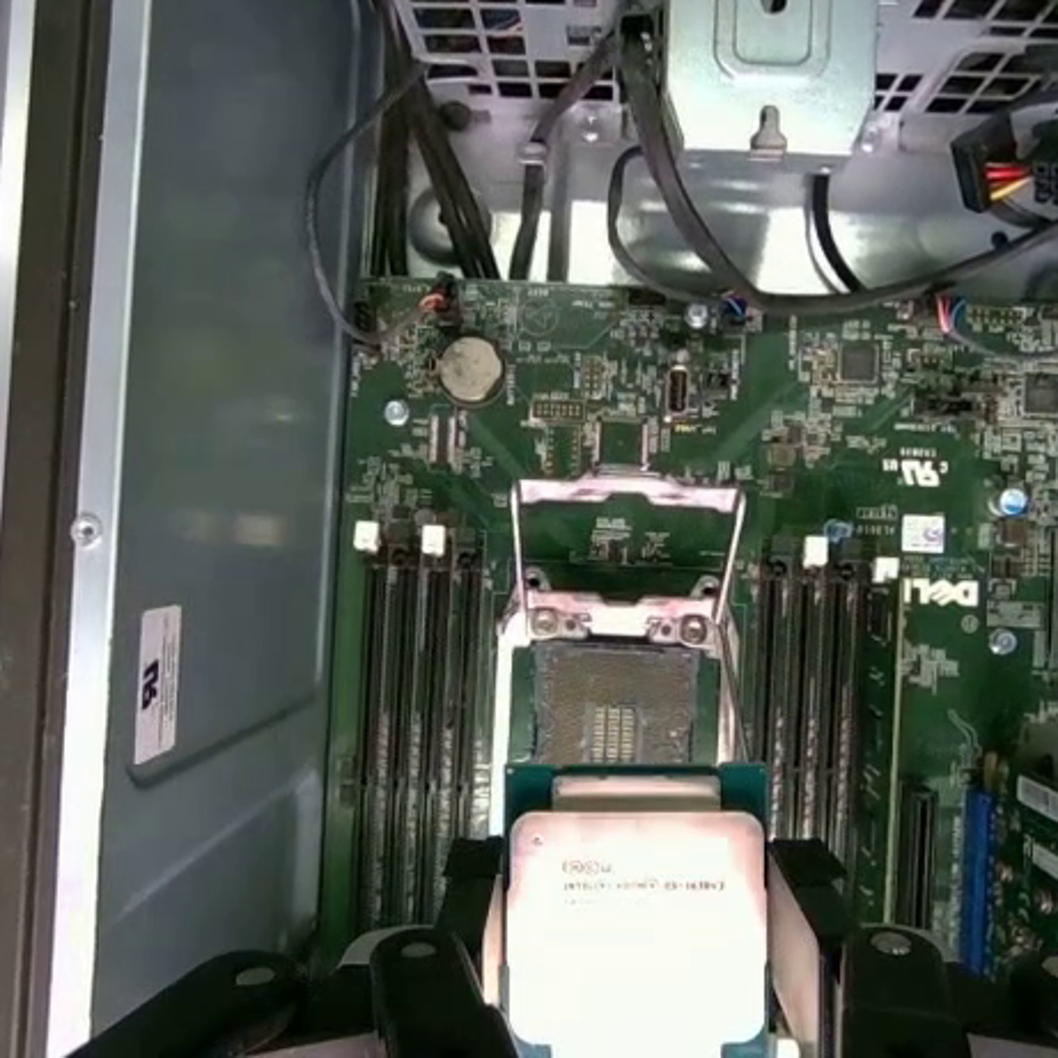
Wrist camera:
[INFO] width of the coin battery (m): 0.022
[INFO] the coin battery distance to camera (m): 0.287
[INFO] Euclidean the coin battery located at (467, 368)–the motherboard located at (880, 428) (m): 0.132
